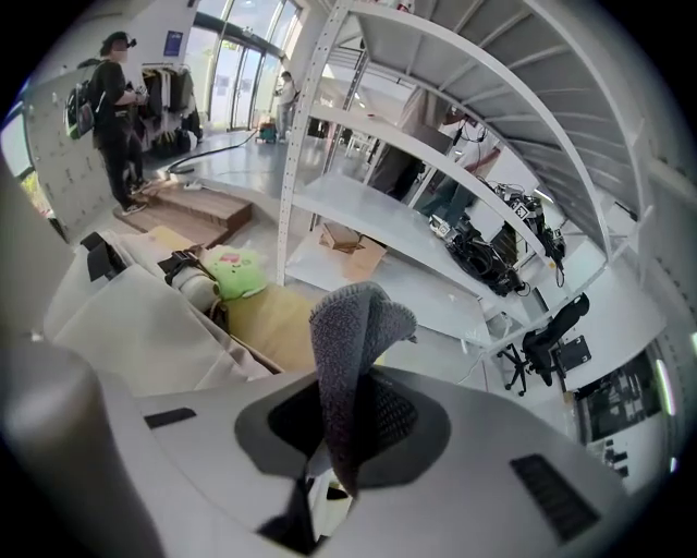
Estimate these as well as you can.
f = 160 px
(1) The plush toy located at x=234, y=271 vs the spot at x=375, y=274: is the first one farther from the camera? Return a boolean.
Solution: False
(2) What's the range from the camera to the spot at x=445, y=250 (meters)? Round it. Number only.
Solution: 0.87
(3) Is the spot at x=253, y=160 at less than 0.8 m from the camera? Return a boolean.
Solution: False
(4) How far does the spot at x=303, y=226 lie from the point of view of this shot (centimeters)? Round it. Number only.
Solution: 143
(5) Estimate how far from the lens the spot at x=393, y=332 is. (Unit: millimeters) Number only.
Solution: 85
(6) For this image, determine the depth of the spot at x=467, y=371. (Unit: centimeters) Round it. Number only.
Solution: 117
